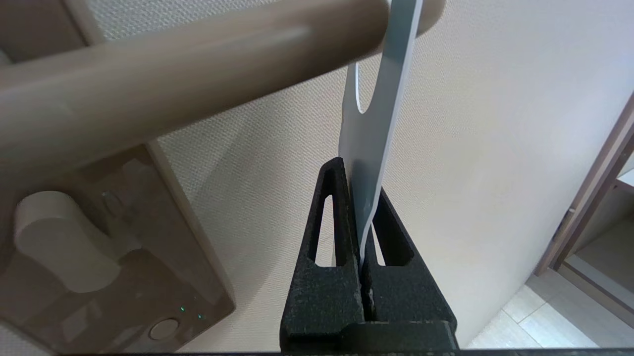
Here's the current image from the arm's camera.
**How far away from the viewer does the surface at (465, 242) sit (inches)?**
19.2 in

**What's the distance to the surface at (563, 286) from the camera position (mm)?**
1025 mm

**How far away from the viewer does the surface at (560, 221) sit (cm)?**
87.1 cm

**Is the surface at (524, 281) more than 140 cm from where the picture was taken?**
no

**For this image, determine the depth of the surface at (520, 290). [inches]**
41.0 in

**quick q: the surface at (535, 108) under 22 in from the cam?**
yes

